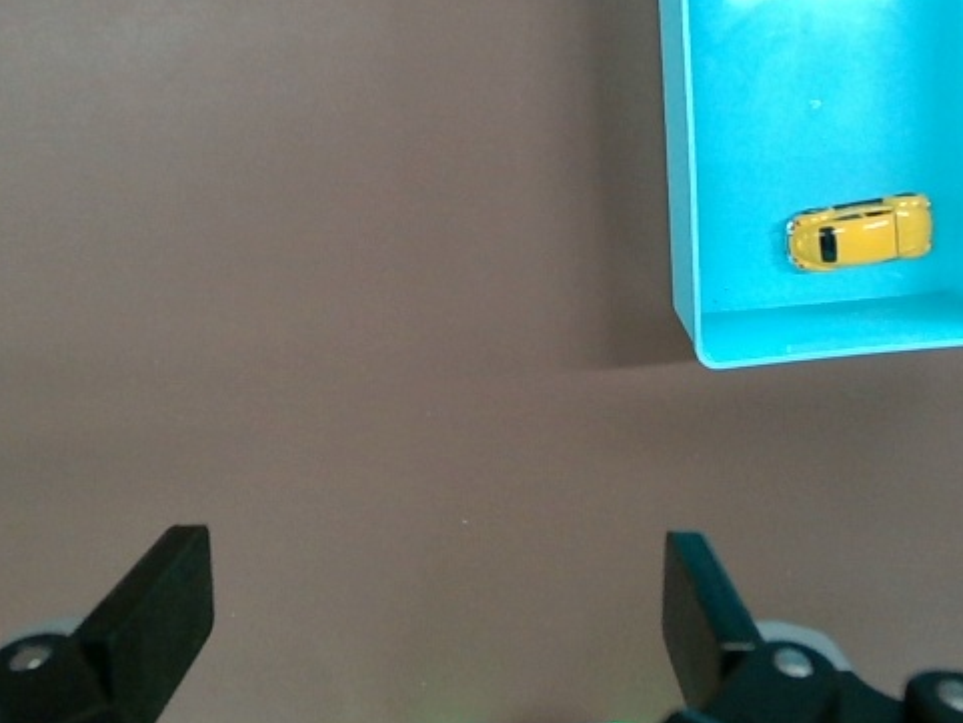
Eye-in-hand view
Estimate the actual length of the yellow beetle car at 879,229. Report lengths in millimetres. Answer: Approx. 104 mm
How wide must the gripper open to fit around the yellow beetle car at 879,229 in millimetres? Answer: Approx. 44 mm
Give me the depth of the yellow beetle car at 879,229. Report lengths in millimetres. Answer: Approx. 557 mm
